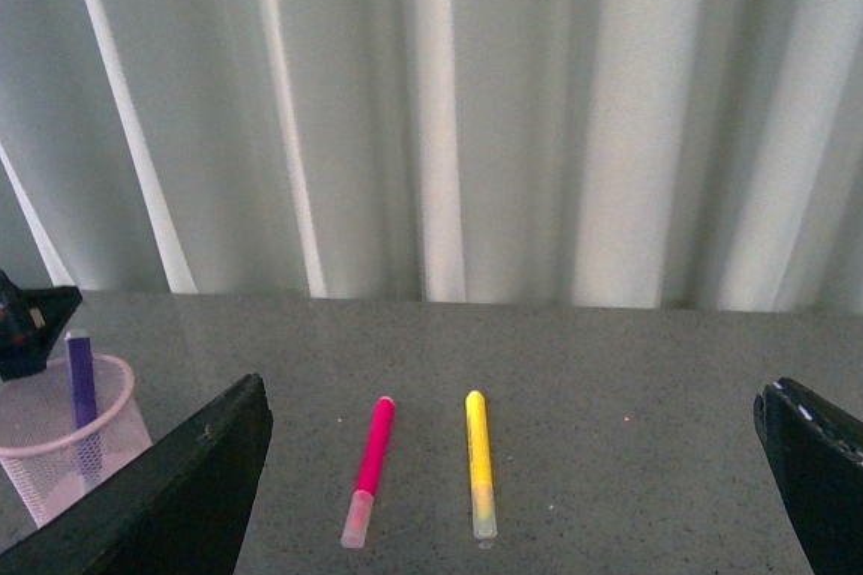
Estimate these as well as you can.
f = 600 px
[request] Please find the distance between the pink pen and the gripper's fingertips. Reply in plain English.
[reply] Around 36.4 centimeters, I'd say.
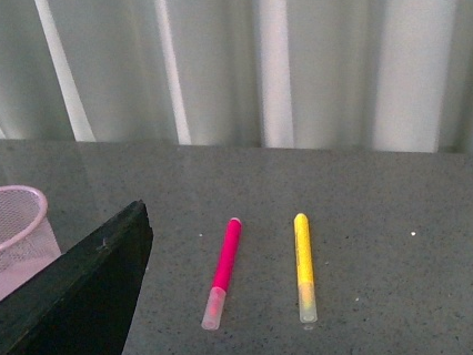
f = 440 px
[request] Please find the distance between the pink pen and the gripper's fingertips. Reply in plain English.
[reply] Around 35.9 centimeters, I'd say.
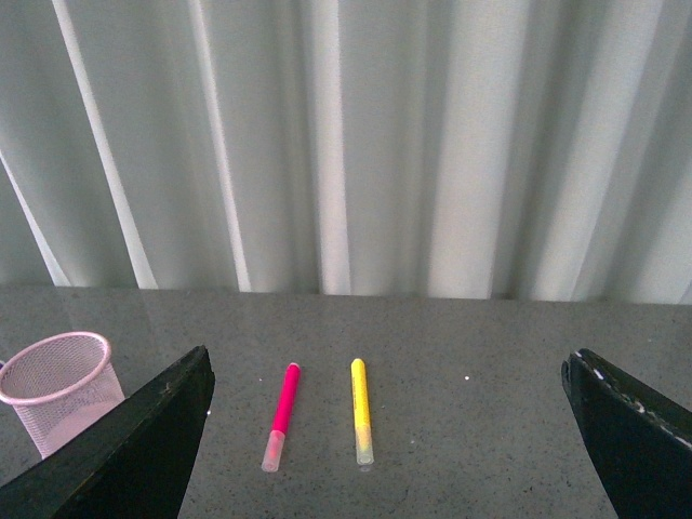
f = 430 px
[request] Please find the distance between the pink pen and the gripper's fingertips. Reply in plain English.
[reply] Around 36.5 centimeters, I'd say.
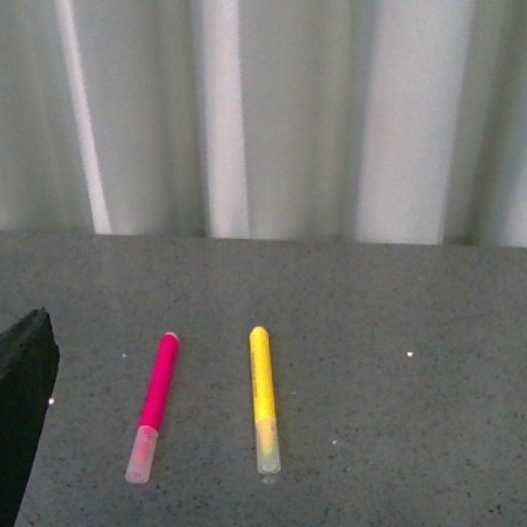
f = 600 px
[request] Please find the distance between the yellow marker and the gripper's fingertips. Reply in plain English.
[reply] Around 38.2 centimeters, I'd say.
